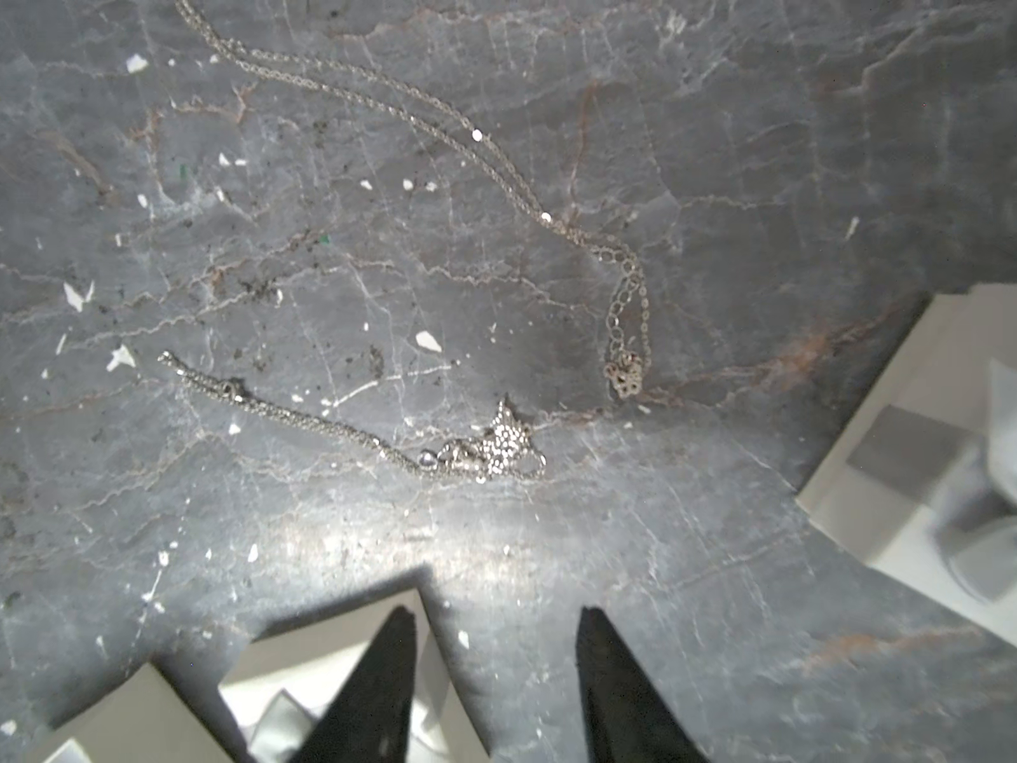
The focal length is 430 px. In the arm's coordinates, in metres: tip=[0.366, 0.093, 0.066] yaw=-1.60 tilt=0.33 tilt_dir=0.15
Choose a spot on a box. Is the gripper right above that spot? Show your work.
Box: at (883, 504)
Going straight down, the gripper lands at: (528, 514)
Error right in the image ≈ 0.099 m
Error up in the image ≈ 0.016 m
Image right, in the arm's axes = (cos(yaw), sin(yaw)) = (cos(-1.60), sin(-1.60)) = (-0.029, -1.000)
Image up, in the arm's axes = (-sin(yaw), cos(yaw)) = (1.000, -0.029)
Move = error right × image right + error up × image up = 0.099 × (-0.029, -1.000) + 0.016 × (1.000, -0.029) = (0.013, -0.099) m
Goal = tip + move = (0.366, 0.093) + (0.013, -0.099) = (0.379, -0.006) m
Length of the move = √(0.013² + (-0.099)²) = 0.100 m
Lined up (within 0.02 m)? 0.100 ≥ 0.02, so no
